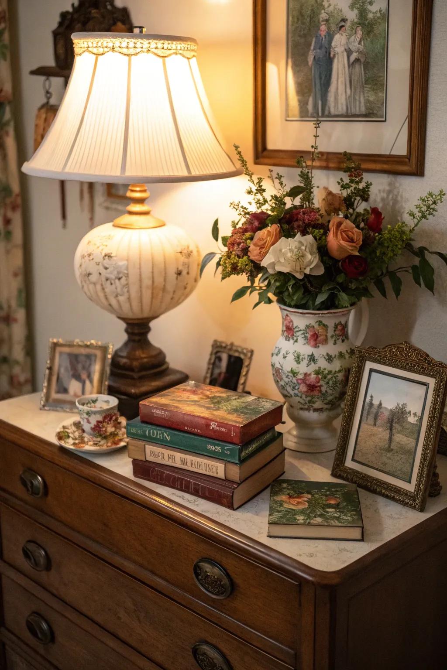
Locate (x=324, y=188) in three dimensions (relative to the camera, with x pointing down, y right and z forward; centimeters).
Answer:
(-27, 18, 136)

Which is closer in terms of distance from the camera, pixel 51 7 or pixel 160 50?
pixel 160 50

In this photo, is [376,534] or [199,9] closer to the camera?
[376,534]

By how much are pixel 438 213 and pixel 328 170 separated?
0.26 metres

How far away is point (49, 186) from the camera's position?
228 centimetres

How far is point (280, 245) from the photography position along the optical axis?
127 cm

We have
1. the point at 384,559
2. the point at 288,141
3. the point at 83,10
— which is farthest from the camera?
the point at 83,10

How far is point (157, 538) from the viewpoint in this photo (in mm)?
1285

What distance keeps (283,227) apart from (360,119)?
29 centimetres

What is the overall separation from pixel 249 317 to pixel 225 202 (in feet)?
0.91

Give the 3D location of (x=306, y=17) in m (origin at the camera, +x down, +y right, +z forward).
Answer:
(-0.64, 0.17, 1.49)

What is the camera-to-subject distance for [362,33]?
4.61 feet

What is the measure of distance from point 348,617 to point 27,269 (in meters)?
1.74

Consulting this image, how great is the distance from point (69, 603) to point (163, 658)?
0.28 meters

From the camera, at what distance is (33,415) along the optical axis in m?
1.62

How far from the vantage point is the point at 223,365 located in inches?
67.0

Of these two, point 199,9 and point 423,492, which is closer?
point 423,492

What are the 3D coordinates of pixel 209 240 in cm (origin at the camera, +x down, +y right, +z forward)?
(-23, -3, 182)

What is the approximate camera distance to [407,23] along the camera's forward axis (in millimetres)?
1335

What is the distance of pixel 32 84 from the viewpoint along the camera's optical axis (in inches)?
88.4

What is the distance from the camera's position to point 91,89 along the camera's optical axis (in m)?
1.41

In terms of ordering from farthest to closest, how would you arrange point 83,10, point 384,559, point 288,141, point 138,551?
point 83,10
point 288,141
point 138,551
point 384,559

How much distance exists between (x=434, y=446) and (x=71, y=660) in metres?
0.92
